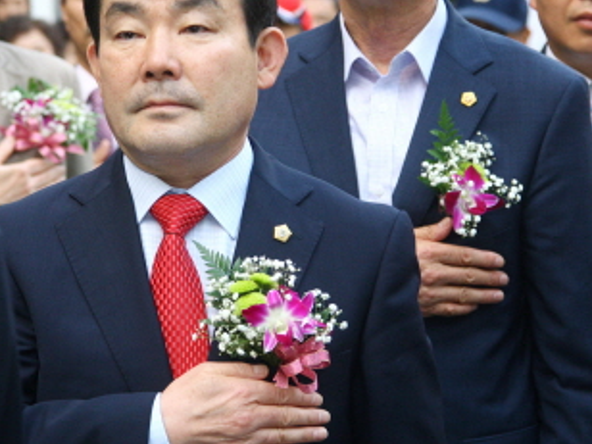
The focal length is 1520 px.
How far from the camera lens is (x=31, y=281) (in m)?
3.00

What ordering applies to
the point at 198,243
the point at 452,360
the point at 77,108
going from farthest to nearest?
the point at 77,108, the point at 452,360, the point at 198,243

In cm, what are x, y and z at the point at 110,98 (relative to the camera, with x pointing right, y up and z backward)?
(-37, 25, -304)

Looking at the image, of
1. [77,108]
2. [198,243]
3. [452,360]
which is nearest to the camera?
[198,243]

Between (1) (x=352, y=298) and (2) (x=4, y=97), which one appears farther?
(2) (x=4, y=97)

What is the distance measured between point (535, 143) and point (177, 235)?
1059 millimetres

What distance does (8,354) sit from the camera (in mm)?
2188

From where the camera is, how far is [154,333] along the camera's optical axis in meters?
2.95

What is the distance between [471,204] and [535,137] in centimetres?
29

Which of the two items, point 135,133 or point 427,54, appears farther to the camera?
point 427,54

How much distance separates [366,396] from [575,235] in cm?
89

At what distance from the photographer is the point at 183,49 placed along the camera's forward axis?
3.02 meters

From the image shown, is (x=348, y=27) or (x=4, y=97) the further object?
(x=4, y=97)

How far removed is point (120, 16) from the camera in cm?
305

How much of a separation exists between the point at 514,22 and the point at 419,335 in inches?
163

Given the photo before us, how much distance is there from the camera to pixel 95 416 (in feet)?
9.32

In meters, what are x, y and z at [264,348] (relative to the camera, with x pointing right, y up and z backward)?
(-0.06, -0.23, -2.80)

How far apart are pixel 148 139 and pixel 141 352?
42cm

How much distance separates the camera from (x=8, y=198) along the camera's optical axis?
4.85 m

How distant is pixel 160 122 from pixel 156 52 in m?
0.14

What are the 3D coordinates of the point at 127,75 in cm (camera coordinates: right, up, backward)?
(-33, 29, -301)

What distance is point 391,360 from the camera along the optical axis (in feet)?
9.80

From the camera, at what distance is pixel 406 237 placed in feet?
10.1
